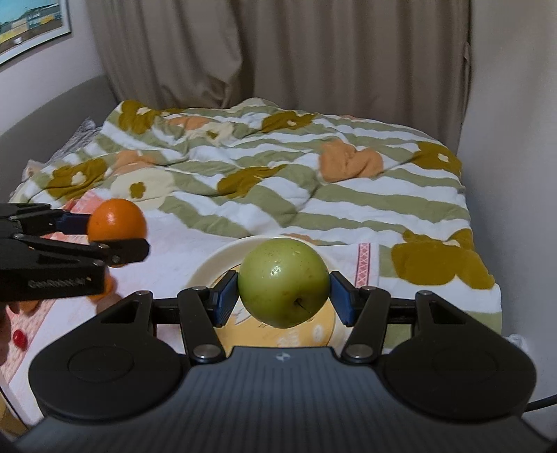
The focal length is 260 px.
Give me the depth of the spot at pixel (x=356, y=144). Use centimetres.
93.0cm
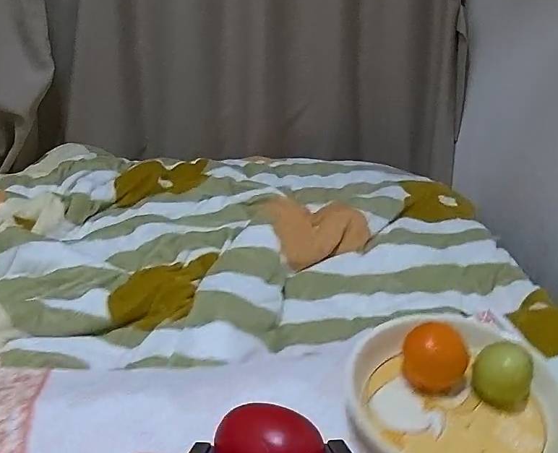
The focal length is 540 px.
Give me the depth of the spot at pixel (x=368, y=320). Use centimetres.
84.0cm
